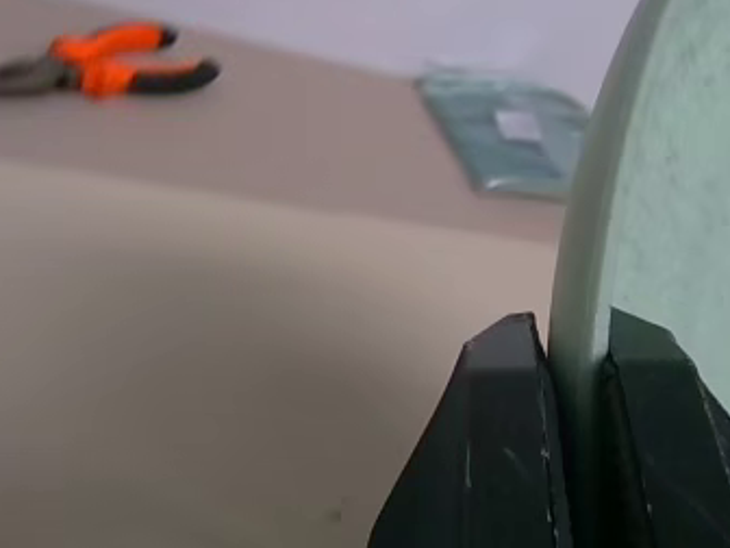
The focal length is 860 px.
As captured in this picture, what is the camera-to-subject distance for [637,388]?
0.072 m

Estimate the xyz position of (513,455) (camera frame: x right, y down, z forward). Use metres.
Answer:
(0.012, 0.015, 0.068)

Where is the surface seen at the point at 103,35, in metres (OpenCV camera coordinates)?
(-0.147, -0.135, 0.508)

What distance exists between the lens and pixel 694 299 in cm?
12.1

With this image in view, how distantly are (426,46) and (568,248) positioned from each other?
598mm

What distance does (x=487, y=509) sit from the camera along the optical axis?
0.210 feet

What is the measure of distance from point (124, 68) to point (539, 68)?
346 millimetres

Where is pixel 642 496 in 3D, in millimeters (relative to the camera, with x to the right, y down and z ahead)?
(21, 17, 64)

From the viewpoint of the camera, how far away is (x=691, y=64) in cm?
12.2

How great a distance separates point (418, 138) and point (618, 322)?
525mm

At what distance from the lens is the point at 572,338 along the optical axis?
81mm

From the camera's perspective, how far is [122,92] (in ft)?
1.630

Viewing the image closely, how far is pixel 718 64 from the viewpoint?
0.411 feet

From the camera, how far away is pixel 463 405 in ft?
0.241

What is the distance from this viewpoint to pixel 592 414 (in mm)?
78
